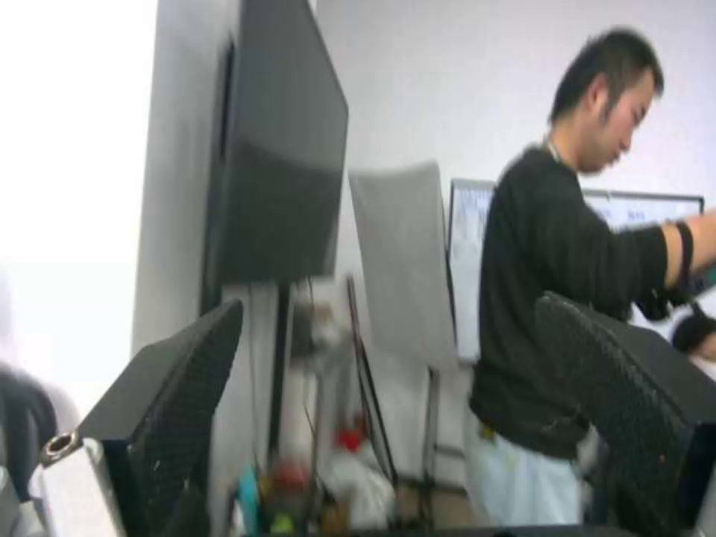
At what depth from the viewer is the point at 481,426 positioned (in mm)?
933

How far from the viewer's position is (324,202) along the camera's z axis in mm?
1356

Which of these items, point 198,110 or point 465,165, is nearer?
point 198,110

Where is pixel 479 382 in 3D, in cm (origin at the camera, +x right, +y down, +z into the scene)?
(32.6, 22.5, 97.3)

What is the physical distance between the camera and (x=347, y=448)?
243.8 cm

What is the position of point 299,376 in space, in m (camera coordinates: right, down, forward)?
(-0.285, 0.381, 1.759)

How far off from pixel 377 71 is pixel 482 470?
80.97 inches

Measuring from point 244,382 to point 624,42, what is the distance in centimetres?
124.1

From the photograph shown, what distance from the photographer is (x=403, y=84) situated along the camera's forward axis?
239.8 centimetres

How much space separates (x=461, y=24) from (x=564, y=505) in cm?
222.8

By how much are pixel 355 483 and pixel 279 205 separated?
4.802ft

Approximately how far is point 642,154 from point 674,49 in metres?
0.549

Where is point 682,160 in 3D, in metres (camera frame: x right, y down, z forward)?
(1.828, -0.471, 2.031)

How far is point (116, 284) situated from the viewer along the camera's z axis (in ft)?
2.379

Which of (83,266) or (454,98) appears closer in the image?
(83,266)

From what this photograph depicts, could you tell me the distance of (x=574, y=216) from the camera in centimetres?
77.5

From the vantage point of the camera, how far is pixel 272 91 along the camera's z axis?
30.42 inches

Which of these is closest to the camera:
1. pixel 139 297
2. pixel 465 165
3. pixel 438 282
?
pixel 139 297

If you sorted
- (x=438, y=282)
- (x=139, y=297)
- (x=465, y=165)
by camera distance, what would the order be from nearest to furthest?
(x=139, y=297) < (x=438, y=282) < (x=465, y=165)

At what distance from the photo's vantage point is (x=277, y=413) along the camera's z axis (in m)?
1.391

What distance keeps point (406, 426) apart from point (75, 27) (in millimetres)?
2628

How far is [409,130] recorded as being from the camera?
2.391 meters

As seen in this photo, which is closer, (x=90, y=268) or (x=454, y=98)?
(x=90, y=268)
